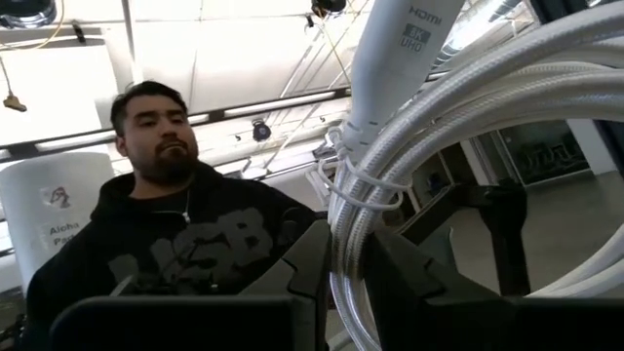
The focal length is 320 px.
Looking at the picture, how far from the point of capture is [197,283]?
0.675 metres

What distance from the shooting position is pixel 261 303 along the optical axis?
0.035 m

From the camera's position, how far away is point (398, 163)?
0.083 metres

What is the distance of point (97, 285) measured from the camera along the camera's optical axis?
0.614 meters

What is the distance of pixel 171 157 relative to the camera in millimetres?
761

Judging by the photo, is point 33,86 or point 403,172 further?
point 33,86

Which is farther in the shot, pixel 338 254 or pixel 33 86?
pixel 33 86

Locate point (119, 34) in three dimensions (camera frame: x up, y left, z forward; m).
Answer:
(1.190, 1.605, 2.582)

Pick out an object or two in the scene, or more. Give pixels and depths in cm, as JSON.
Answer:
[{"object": "HDMI plug", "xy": [405, 58], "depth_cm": 8.0}, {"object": "dark hoodie", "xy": [167, 234], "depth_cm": 71.6}]

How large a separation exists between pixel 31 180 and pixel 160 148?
7.313 feet

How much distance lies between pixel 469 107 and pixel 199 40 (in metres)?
3.316

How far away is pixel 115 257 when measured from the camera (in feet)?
2.142

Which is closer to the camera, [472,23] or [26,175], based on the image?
[26,175]

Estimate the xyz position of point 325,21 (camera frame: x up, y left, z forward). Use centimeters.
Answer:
(156.3, -11.6, 313.7)

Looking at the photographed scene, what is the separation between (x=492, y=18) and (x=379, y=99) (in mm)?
4735

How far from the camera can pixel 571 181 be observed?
16.867ft

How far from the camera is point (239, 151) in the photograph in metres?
5.100

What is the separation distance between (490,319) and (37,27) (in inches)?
106.92
